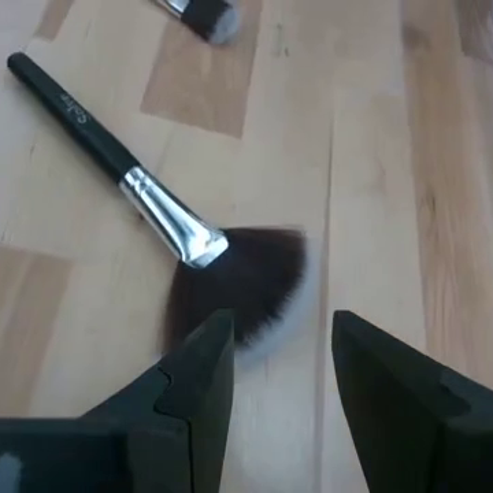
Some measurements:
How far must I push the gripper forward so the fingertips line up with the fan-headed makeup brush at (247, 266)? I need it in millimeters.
57 millimeters.

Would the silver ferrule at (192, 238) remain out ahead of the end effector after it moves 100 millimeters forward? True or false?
False.

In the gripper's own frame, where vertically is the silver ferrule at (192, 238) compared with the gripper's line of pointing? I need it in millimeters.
Up: 3 millimeters.

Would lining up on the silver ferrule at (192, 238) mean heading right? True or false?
False.

